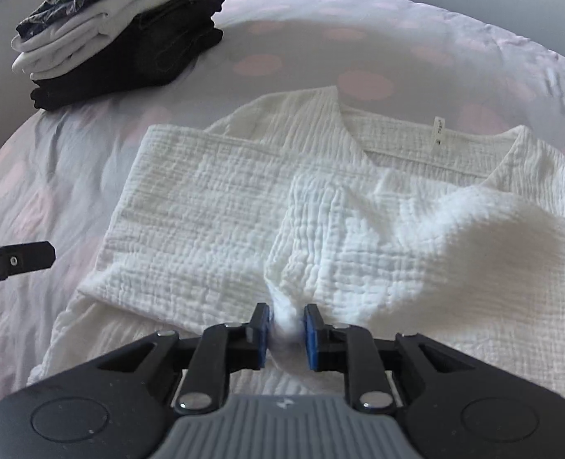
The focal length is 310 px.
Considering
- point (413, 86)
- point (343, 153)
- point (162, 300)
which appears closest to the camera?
point (162, 300)

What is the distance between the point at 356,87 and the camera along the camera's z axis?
32.6 cm

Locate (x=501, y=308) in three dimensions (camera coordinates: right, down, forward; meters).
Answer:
(0.141, 0.050, 0.157)

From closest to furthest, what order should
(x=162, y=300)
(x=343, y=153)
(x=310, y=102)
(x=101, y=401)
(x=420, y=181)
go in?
(x=101, y=401), (x=162, y=300), (x=420, y=181), (x=343, y=153), (x=310, y=102)

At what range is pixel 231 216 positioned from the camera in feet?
0.713

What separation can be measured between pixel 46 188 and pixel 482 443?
412 mm

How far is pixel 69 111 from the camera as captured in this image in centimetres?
40.4

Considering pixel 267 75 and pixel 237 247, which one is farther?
pixel 267 75

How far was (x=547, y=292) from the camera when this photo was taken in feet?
0.532

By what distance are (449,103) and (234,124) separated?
249 millimetres

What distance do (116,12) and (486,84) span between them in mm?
500

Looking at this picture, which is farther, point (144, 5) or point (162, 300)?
point (144, 5)

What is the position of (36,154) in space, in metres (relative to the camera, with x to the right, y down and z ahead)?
(-0.371, -0.117, 0.344)

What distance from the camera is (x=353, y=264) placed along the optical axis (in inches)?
5.82

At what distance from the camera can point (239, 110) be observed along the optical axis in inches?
10.93

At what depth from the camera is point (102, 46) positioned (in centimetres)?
30.1

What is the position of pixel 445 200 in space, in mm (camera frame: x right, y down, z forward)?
(114, -21, 194)

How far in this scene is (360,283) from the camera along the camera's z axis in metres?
0.143

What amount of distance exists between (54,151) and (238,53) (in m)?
0.306

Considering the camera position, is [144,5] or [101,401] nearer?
[101,401]

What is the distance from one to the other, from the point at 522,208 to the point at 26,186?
0.526m

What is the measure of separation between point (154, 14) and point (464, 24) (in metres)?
0.699

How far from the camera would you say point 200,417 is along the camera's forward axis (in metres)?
0.049
